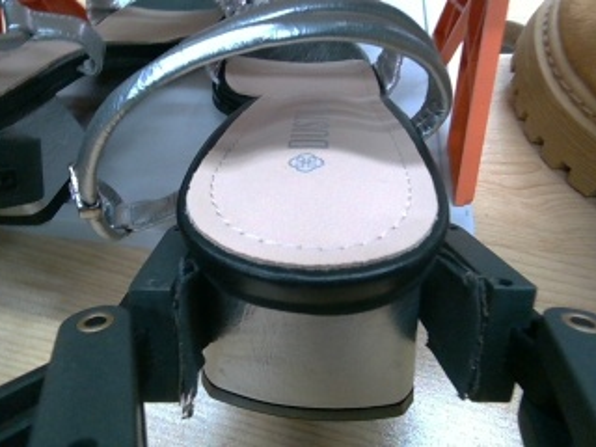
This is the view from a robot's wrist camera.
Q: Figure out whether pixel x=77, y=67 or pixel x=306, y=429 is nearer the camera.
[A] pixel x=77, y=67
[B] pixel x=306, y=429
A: B
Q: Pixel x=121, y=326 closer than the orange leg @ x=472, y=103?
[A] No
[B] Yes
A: B
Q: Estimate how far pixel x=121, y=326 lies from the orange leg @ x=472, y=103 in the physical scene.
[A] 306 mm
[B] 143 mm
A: B
